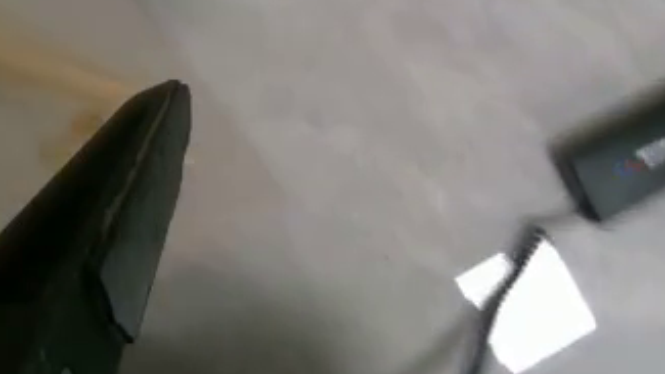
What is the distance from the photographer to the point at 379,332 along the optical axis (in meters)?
0.79

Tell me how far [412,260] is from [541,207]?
0.16 meters

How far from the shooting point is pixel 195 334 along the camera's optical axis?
784mm

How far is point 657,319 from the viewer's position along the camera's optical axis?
786 mm

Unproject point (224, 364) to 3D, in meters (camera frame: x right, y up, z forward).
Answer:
(-0.118, -0.196, 0.787)

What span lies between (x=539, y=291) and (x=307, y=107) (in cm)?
34.4

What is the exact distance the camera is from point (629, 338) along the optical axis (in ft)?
2.58

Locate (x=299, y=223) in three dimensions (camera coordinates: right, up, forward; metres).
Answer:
(-0.035, -0.040, 0.777)

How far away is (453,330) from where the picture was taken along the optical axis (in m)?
0.79

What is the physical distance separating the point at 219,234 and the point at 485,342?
32.9 centimetres

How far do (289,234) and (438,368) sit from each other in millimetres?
232

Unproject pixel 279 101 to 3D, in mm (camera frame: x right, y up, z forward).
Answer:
(-59, 99, 768)

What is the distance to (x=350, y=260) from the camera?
77.9cm

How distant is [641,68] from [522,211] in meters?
0.22

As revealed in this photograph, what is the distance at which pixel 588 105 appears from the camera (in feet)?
2.49

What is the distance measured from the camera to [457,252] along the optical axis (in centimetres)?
77.9

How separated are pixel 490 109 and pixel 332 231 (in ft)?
0.75

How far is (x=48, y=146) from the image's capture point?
773mm
